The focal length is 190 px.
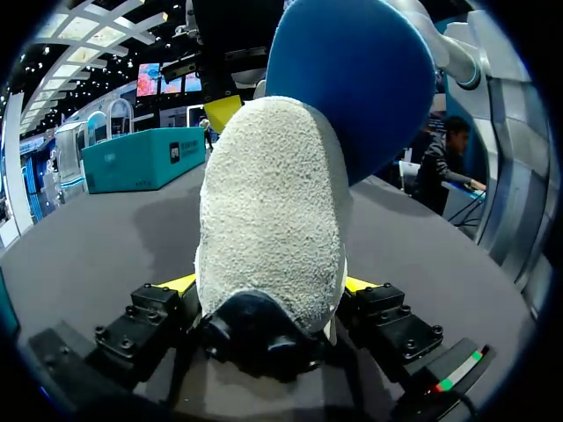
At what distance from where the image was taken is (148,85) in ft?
12.293

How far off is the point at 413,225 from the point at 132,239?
16.22 inches

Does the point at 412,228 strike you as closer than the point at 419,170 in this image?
Yes

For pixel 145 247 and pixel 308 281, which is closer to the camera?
pixel 308 281

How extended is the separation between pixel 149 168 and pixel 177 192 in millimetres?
96

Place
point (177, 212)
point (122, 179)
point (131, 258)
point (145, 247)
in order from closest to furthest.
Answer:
1. point (131, 258)
2. point (145, 247)
3. point (177, 212)
4. point (122, 179)

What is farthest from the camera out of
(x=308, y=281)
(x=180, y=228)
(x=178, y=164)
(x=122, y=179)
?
(x=178, y=164)

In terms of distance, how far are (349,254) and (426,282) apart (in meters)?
0.093

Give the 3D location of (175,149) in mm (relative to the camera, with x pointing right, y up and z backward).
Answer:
(-270, 166, -432)

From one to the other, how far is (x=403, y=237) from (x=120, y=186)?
59.0 cm

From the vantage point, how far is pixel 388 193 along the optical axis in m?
0.386

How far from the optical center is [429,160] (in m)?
0.996

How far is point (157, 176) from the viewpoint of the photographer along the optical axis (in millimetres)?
355

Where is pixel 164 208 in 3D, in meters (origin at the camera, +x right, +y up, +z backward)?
(-0.186, 0.003, -0.275)

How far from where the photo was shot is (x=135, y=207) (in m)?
0.277

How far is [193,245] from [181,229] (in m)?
0.047

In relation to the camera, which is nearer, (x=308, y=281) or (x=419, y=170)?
(x=308, y=281)

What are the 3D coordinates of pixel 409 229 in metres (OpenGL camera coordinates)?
(0.202, -0.029, -0.228)

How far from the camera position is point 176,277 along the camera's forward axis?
0.465ft

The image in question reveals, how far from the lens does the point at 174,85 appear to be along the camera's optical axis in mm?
4029

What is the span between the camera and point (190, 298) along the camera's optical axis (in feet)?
0.258

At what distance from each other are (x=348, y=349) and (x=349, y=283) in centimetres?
4.8

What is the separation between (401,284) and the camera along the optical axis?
13.4cm
